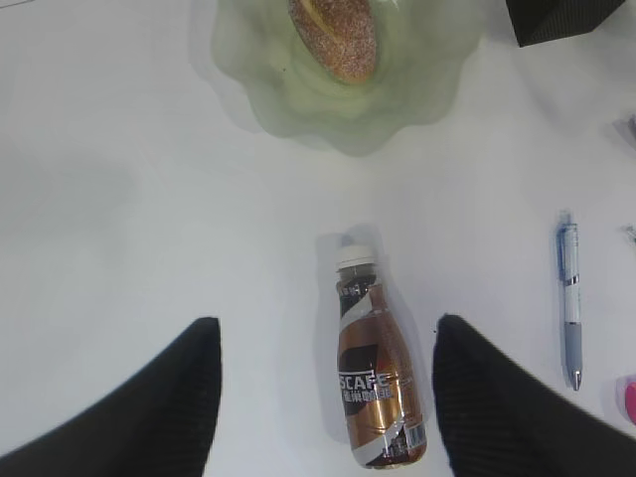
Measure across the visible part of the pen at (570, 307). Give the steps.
Physical size ≈ 14.7 cm
Edges: (567, 215), (574, 389)
Apparent size = √((574 − 567)² + (389 − 215)²) = 174 px
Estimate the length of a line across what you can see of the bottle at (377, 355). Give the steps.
Physical size ≈ 5.5 cm
Edges: (338, 363), (407, 349)
Apparent size = √((407 − 338)² + (363 − 349)²) = 70 px
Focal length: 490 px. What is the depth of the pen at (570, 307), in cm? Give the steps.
Depth = focal length × physical size ÷ apparent size = 490 × 14.7 ÷ 174 = 41.4 cm
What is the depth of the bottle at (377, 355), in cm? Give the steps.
Depth = focal length × physical size ÷ apparent size = 490 × 5.5 ÷ 70 = 38.5 cm
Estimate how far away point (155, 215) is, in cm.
43.2
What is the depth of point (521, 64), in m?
0.453
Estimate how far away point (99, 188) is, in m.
0.435
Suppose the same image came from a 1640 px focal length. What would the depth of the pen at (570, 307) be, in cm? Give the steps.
Depth = focal length × physical size ÷ apparent size = 1640 × 14.7 ÷ 174 = 138.6 cm
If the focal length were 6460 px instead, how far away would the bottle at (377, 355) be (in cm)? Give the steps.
Depth = focal length × physical size ÷ apparent size = 6460 × 5.5 ÷ 70 = 507.6 cm
